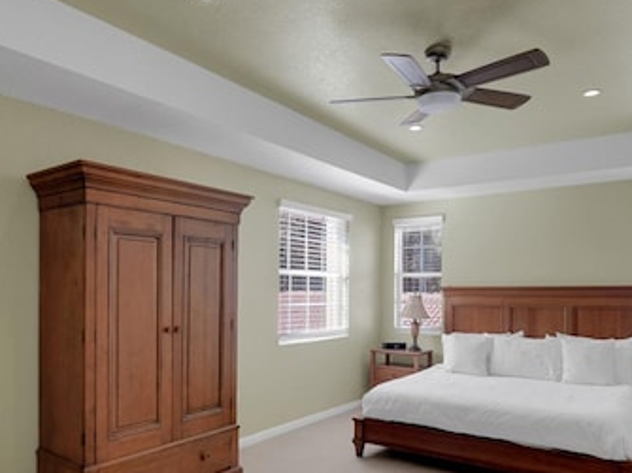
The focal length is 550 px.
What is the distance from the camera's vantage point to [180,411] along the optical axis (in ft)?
11.0

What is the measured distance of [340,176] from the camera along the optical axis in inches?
204

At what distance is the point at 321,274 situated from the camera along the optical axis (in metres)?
5.83

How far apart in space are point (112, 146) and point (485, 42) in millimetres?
2428

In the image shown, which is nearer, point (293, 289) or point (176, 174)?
point (176, 174)

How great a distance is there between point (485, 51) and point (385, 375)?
379 centimetres

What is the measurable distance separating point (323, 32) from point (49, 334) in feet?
7.60

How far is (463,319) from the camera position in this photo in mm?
6029

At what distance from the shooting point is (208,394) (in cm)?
358

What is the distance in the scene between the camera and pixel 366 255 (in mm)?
6534

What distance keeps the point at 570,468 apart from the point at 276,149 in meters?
3.04

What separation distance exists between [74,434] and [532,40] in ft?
11.0

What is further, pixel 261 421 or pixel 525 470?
pixel 261 421

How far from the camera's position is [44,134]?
333 centimetres

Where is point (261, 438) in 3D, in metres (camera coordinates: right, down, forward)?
(-0.50, 1.83, 4.76)

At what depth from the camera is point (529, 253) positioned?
5812 mm

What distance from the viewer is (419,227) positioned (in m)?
6.58

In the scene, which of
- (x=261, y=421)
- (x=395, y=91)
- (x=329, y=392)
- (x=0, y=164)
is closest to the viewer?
(x=0, y=164)

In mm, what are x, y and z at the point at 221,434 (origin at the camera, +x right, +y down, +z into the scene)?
(-650, 1365, 3615)

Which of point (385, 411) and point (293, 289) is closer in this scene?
point (385, 411)

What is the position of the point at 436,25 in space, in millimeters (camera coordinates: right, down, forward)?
(630, -1096, 3000)

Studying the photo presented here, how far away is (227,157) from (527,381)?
320cm

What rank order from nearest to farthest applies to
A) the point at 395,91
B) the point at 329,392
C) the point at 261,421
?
the point at 395,91 < the point at 261,421 < the point at 329,392
